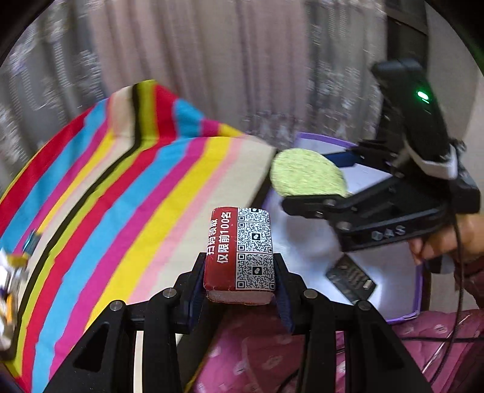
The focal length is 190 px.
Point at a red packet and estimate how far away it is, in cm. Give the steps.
Location: (238, 251)
Endpoints: (206, 253), (272, 257)
Span in pixels = √((272 − 206)² + (257 − 253)²) = 66 px
Real span ≈ 4.0 cm
Depth = focal length × real span ÷ span in pixels = 190 × 4.0 ÷ 66 = 11.5 cm
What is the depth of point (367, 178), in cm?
33.6
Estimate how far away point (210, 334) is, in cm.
16.4
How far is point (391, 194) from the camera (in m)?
0.092
